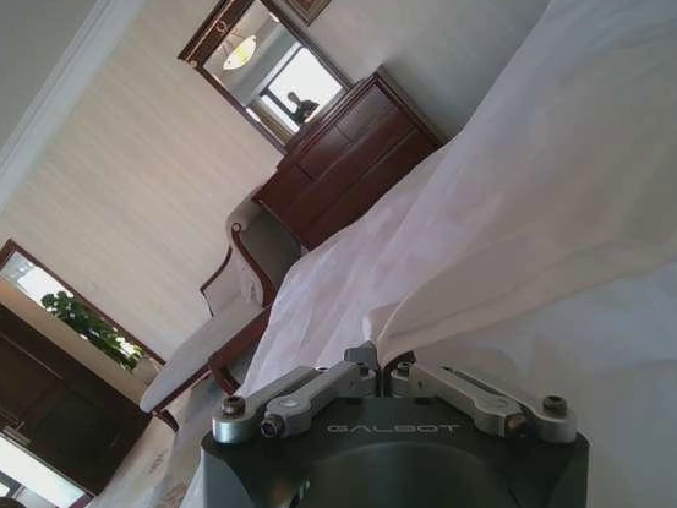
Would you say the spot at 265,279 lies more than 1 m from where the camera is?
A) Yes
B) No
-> A)
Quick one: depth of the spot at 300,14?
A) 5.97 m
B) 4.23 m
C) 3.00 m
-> C)
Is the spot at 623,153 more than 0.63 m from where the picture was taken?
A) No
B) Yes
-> A)
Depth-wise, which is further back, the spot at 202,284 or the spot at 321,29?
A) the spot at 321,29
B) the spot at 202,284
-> B)
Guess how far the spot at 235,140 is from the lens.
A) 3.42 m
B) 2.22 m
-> A)
